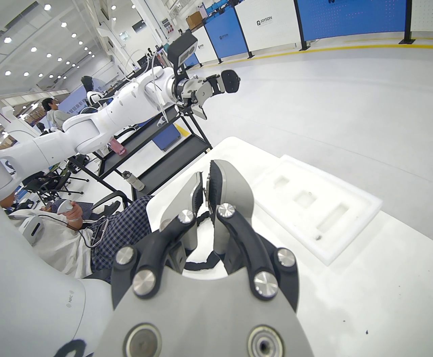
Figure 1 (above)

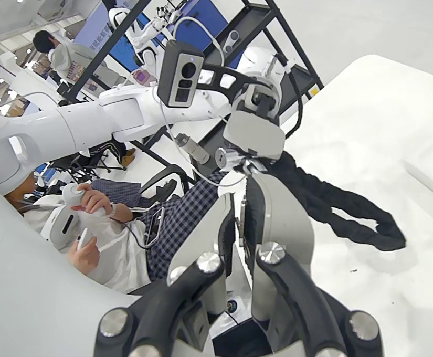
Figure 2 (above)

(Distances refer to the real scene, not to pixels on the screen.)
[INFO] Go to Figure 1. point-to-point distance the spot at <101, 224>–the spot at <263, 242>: 108 centimetres
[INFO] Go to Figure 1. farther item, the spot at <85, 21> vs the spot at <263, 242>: The spot at <85, 21>
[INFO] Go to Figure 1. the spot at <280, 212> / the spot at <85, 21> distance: 763 centimetres
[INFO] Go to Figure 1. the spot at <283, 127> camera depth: 164 centimetres
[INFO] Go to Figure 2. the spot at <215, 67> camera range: 33 centimetres
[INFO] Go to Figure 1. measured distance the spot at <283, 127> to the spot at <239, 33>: 313 centimetres
